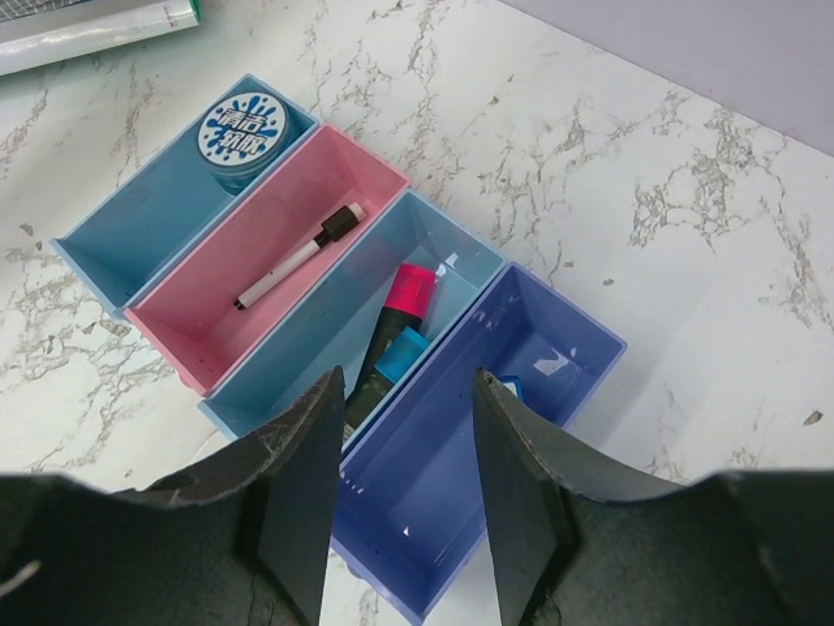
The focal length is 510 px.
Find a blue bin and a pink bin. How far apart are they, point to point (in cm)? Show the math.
Blue bin: pixel (409, 524), depth: about 30.0 cm
Pink bin: pixel (189, 318), depth: about 33.0 cm
Gap across the image: about 18.8 cm
Depth gap = 33.0 - 30.0 = 3.0 cm
Distance = sqrt(gap across the image^2 + depth gap^2) = sqrt(18.8^2 + 3.0^2) = 19.0 cm
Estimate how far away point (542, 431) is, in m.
0.098
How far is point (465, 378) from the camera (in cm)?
32.4
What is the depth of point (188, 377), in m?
0.267
